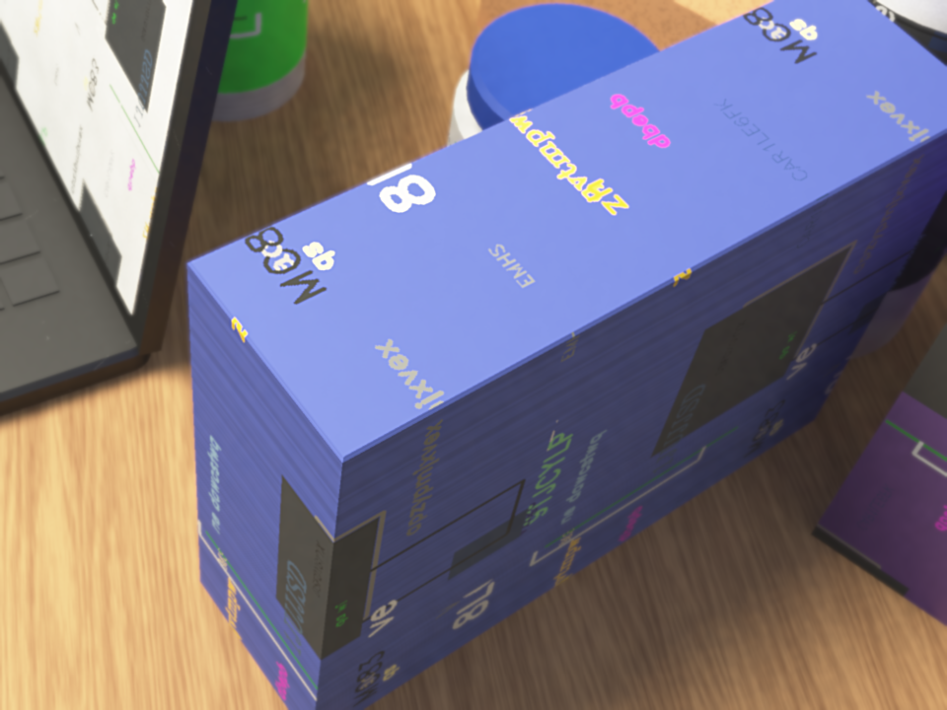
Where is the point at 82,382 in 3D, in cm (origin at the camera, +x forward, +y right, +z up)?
(48.3, -13.0, -0.9)

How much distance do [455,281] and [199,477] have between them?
0.355 ft

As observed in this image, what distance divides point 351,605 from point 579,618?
118mm

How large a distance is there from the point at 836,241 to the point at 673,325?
0.203ft

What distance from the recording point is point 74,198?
50.8cm

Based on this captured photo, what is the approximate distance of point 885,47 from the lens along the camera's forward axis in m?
0.404

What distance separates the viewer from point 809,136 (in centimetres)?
37.9

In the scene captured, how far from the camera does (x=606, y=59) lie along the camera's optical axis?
45.0 cm

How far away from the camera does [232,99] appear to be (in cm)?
56.1

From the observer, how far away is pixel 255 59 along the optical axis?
0.549 meters

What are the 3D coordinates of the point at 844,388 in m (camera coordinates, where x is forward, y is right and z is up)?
(0.531, 0.136, -0.012)

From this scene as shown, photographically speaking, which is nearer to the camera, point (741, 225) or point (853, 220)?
point (741, 225)

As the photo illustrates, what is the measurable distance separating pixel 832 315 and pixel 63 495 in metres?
0.247

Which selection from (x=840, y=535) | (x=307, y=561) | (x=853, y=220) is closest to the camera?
(x=307, y=561)

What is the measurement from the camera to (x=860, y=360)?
0.540 m

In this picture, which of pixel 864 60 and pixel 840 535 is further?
pixel 840 535

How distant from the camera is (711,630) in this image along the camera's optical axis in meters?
0.465

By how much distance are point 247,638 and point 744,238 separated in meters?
0.192

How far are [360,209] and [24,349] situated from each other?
7.31 inches

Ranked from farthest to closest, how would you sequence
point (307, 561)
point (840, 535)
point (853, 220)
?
1. point (840, 535)
2. point (853, 220)
3. point (307, 561)

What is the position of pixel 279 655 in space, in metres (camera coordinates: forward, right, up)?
(0.411, -0.055, -0.085)

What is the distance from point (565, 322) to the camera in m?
0.331
